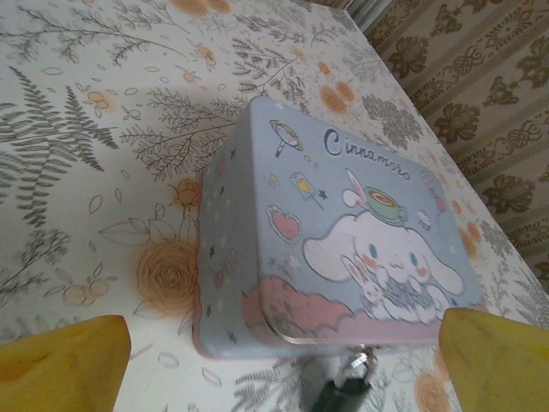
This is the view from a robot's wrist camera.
Say the depth of the point at (90, 107). Report lengths in cm. 20.7
Which sits in front relative to the camera, the point at (519, 36) or the point at (407, 93)? point at (519, 36)
10 centimetres: is the point at (127, 63) farther than that from the camera? Yes.
depth from camera for the point at (12, 119)
Report lengths in cm. 17.7
Looking at this photo, what's the depth of the point at (449, 133)? Report lengths in cm. 56.5
Need depth of the point at (75, 313) from the camera. Report lengths in cm. 15.4
